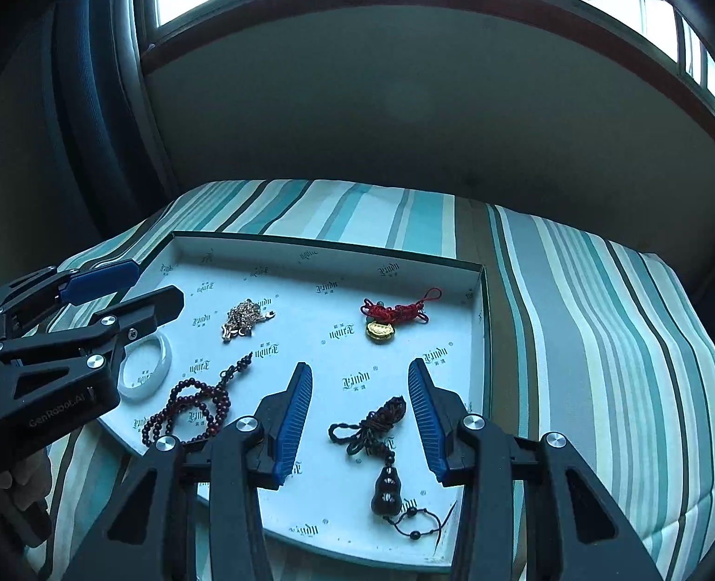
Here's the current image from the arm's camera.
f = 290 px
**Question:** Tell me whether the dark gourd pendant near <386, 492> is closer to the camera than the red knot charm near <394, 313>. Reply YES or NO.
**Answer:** YES

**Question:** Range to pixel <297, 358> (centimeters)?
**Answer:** 20.1 centimeters

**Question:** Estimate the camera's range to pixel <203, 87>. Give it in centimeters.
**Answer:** 51.5 centimeters

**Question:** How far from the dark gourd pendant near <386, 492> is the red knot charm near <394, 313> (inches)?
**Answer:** 5.1 inches

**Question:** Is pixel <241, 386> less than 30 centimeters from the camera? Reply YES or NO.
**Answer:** YES

